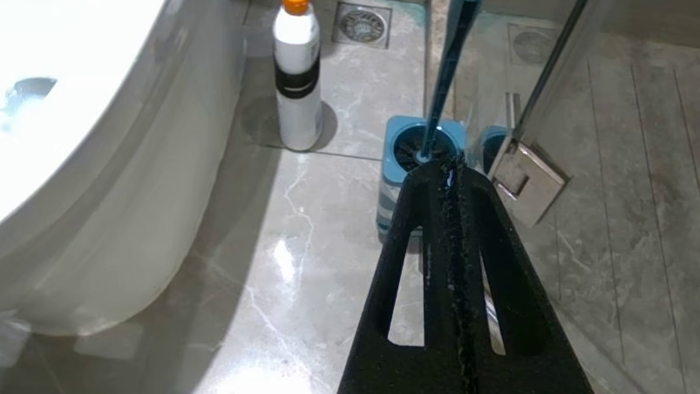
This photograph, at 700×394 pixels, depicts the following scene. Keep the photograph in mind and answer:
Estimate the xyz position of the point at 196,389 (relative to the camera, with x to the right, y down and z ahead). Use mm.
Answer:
(-189, 237, 696)

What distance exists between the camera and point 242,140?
34.46 inches

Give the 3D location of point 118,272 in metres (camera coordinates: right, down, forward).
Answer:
(-0.257, 0.084, 0.635)

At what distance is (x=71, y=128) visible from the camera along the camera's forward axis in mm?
414

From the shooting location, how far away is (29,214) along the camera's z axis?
0.395m

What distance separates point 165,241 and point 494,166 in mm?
414

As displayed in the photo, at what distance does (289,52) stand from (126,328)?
40.6 cm

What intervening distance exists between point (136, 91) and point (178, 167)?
28.0cm

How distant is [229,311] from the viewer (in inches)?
29.46

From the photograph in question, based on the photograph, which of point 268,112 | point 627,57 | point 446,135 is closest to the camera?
point 627,57

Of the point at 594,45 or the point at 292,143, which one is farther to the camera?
the point at 292,143

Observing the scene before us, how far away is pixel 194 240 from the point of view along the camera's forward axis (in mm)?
789

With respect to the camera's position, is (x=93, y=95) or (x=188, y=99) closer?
(x=93, y=95)

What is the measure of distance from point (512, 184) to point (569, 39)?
7.08 inches

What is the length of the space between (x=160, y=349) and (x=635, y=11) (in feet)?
2.100

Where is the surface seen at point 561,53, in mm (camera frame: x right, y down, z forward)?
(166, -112, 427)

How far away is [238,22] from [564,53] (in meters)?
0.702

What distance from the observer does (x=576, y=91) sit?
0.442 metres

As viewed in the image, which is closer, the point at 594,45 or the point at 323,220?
the point at 594,45

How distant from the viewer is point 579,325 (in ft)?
2.323

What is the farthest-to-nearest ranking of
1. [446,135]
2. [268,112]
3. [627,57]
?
[268,112], [446,135], [627,57]

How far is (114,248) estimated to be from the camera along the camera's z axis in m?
0.604

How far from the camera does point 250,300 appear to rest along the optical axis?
0.758 m
